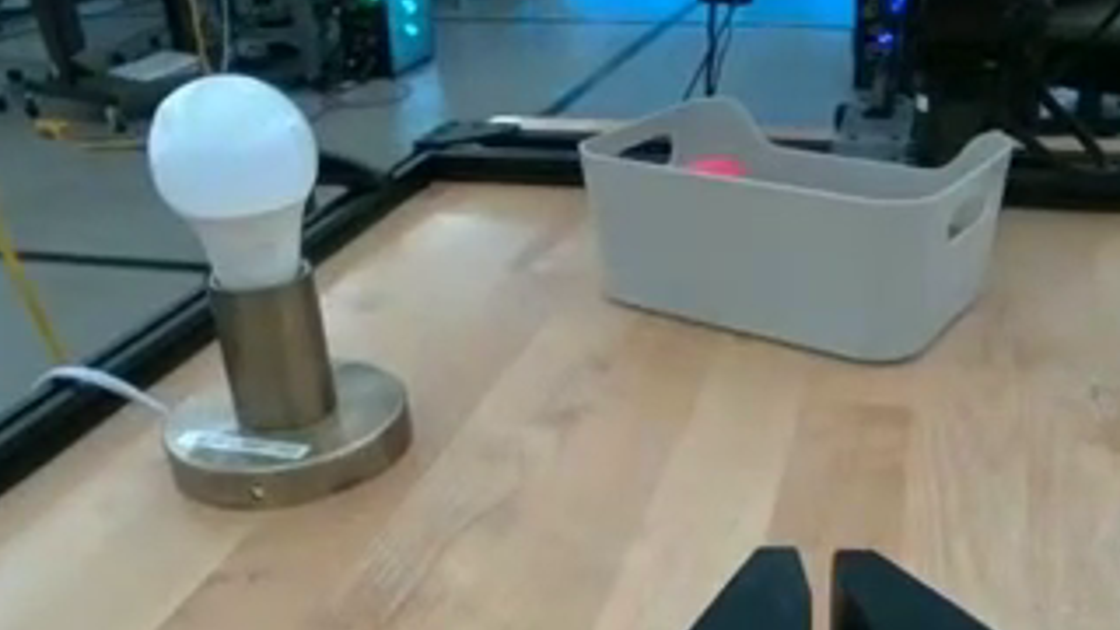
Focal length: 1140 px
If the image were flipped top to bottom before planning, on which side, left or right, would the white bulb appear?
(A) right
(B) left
B

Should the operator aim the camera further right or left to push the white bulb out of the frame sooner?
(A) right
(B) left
A

